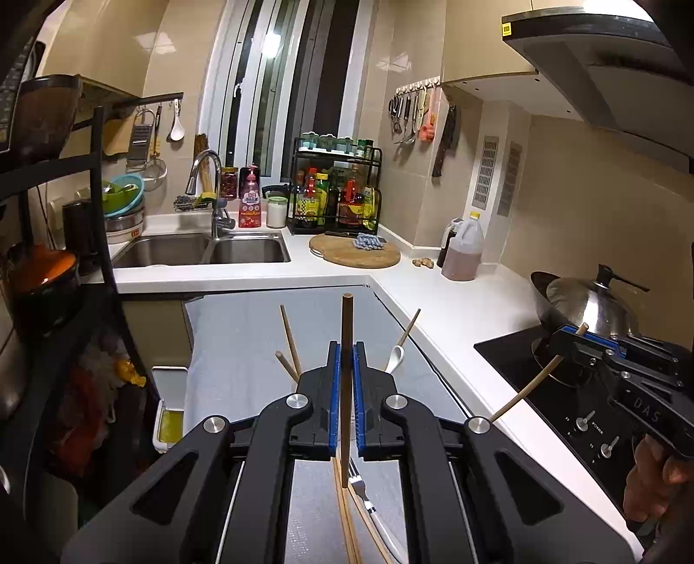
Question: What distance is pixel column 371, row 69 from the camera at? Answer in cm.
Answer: 102.0cm.

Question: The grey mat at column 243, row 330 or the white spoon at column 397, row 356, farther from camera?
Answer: The grey mat.

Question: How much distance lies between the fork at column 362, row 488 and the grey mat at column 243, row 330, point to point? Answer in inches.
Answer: 17.0in.

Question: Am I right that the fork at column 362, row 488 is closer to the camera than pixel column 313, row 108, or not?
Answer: Yes.

